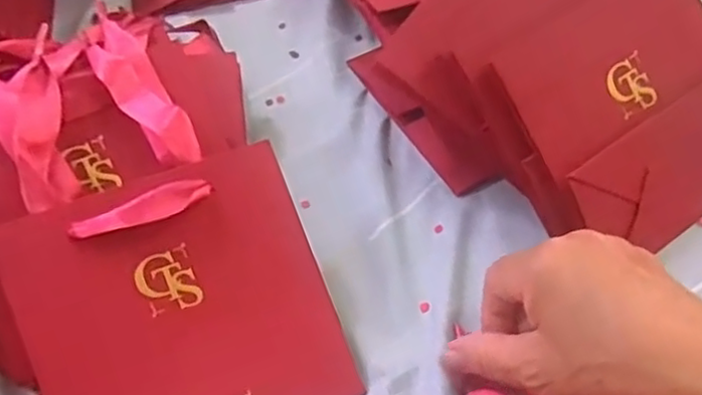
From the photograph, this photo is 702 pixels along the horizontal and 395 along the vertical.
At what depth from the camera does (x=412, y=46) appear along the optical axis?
1.230 feet

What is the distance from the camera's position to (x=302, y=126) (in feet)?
1.468

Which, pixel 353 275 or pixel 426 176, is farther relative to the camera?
pixel 426 176

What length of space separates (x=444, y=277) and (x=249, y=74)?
0.213 m

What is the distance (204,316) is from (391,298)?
3.85 inches

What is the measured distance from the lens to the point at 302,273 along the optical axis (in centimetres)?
34.9

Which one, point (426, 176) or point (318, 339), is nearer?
point (318, 339)

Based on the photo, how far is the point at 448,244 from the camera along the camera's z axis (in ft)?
1.248

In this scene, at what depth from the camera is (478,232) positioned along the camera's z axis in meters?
0.383

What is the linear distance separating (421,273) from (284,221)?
0.267 feet

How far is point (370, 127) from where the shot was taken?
1.440ft

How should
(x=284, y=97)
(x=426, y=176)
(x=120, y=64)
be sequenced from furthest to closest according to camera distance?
(x=284, y=97), (x=426, y=176), (x=120, y=64)

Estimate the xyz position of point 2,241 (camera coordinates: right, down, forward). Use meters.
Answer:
(-0.160, 0.022, 0.332)

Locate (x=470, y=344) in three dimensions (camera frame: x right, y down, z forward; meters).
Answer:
(0.057, 0.070, 0.315)

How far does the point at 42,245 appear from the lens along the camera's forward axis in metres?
0.333

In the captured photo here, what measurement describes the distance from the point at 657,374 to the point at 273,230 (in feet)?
0.641

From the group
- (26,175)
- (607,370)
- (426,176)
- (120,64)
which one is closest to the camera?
(607,370)

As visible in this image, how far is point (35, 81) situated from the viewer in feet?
1.193

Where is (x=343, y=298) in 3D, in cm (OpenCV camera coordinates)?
(-0.3, 5.5, 36.7)

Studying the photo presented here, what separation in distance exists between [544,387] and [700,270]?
0.141 meters

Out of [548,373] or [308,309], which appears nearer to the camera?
[548,373]

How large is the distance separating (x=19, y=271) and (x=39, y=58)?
11.2 cm

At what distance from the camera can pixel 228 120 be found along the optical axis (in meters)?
0.415
